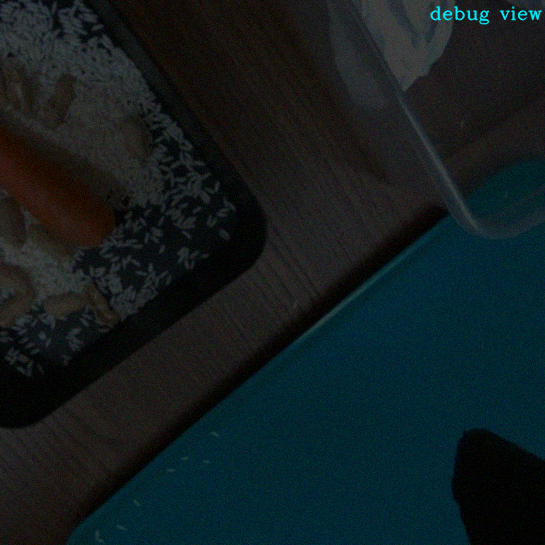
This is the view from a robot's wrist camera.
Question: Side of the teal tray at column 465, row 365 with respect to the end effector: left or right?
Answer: right

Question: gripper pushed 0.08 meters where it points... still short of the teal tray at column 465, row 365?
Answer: yes

